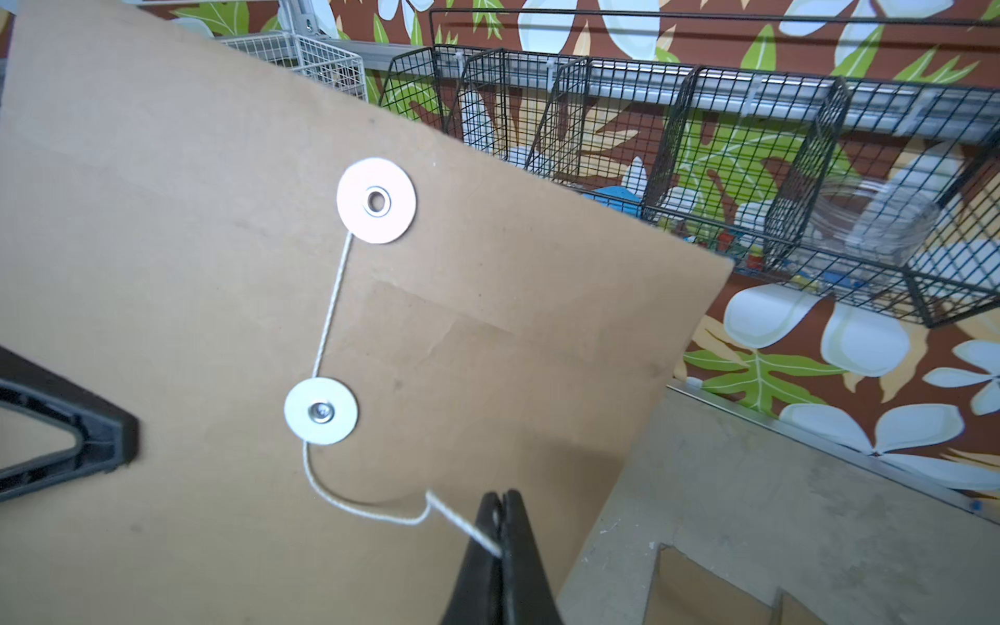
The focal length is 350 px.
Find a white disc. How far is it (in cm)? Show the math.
Pixel: (376, 198)
Endpoints: (341, 218), (411, 183)
Size in pixels = sqrt((411 - 341)^2 + (218 - 183)^2) = 78 px
True size: about 2.6 cm
Depth = focal length * true size / size in pixels = 350 * 2.6 / 78 = 11.7 cm
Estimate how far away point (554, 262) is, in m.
0.120
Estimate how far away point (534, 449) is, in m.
0.129
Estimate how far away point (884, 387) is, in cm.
44.1
